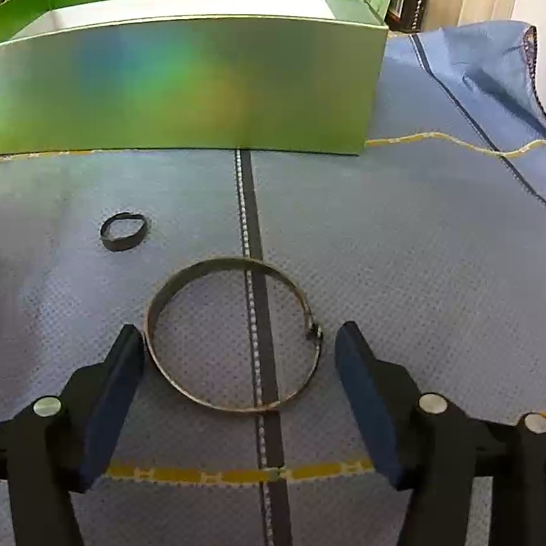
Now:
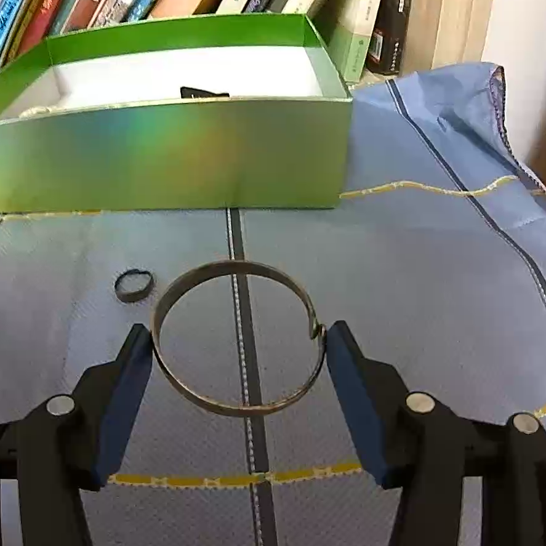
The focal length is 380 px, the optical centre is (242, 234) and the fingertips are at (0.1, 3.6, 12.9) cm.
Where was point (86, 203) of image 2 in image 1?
[77, 143]
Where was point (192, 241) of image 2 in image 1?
[195, 183]
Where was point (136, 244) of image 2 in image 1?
[129, 186]
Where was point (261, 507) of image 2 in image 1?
[272, 506]
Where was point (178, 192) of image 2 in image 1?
[181, 133]
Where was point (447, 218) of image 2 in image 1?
[482, 174]
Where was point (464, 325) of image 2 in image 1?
[509, 290]
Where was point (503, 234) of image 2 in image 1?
[540, 199]
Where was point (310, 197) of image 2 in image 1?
[333, 141]
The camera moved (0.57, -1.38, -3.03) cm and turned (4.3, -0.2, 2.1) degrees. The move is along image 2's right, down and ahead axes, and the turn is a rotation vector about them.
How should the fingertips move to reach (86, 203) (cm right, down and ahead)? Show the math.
Same point in image 1: (77, 143)
Lens distortion: too large to triangulate
Depth ≈ 22.4 cm
Right of the camera ≈ -9.8 cm
Down from the camera ≈ -2.0 cm
From the fingertips = (right, down, depth) − fingertips = (-9.8, -2.0, 22.4) − (0.1, 3.6, 12.9) = (-9.9, -5.6, 9.5) cm
Between the fingers? no
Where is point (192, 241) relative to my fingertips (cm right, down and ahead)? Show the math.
Same point in image 1: (195, 183)
Lens distortion: small
With the camera's turn undone = (195, 183) rotated by (-4.3, 0.2, -2.1) degrees = (195, 214)
Parallax in y = 214 − 241 = -27 px
Pixels from centre = 214 − 234 = -20 px
Depth = (focal length × move down − pixels from centre × move ahead) ÷ parallax = (380 × (-1.38) − (-20) × (-3.03)) ÷ (-27) = (-524.4 − 60.6) ÷ (-27) = -585 ÷ (-27) = 21.7 cm
Right of the camera = (x − centre x) × depth ÷ focal length = (192 − 242) × 21.7 ÷ 380 = -2.9 cm
Down from the camera = (y − centre y) × depth ÷ focal length = (241 − 234) × 21.7 ÷ 380 = 0.4 cm
From the fingertips = (right, down, depth) − fingertips = (-2.9, 0.4, 21.7) − (0.1, 3.6, 12.9) = (-3.0, -3.2, 8.8) cm
Between the fingers? no
